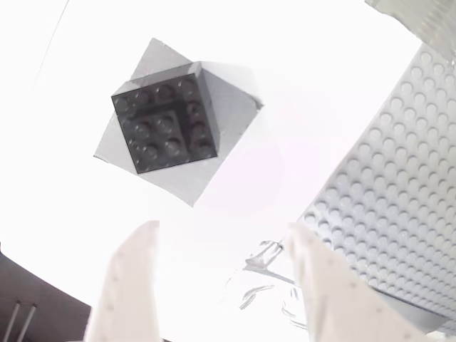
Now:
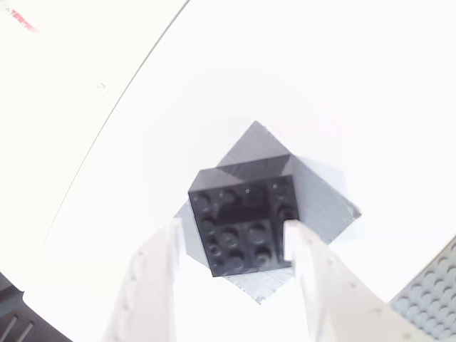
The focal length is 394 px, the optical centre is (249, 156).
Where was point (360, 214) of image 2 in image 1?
[262, 105]
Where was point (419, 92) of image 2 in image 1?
out of view
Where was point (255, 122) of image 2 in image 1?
[152, 39]
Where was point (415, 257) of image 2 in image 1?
[332, 145]
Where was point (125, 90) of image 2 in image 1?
[52, 38]
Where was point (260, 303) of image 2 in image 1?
[192, 206]
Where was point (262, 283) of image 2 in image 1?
[189, 185]
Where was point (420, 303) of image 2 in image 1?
[353, 195]
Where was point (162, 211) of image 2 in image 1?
[93, 132]
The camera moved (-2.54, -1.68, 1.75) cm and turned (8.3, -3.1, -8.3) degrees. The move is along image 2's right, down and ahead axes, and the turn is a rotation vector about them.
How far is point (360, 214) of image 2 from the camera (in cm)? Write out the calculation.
Match in image 1: (262, 105)
Lens distortion: too large to triangulate
Depth by eye ≈ 13.5 cm
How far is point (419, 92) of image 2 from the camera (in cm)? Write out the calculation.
Match in image 1: out of view, so can't triangulate
Depth by eye ≈ 12.0 cm
